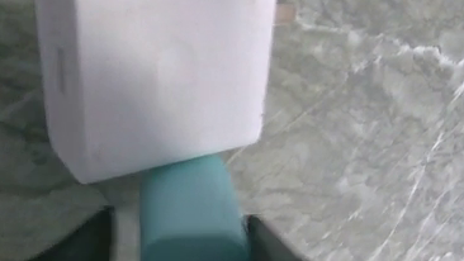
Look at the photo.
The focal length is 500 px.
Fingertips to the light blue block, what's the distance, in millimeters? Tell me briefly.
Right now, the light blue block is 33 mm from the gripper tips.
